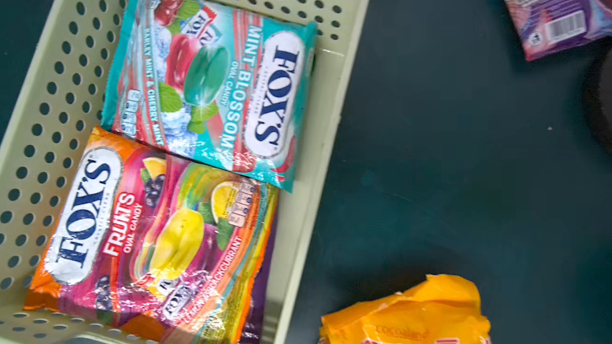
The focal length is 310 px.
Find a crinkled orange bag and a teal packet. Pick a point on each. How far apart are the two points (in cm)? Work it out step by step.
Crinkled orange bag: at (389, 340), depth ~ 23.3 cm
Teal packet: at (209, 78), depth ~ 26.1 cm
Offset across the image ~ 24.0 cm
Depth offset = 26.1 - 23.3 = 2.8 cm
Straight-line distance = sqrt(offset across the image**2 + depth offset**2) = sqrt(24.0**2 + 2.8**2) = 24.2 cm
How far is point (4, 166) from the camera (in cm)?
20.6
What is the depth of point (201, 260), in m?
0.241
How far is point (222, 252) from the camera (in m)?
0.244
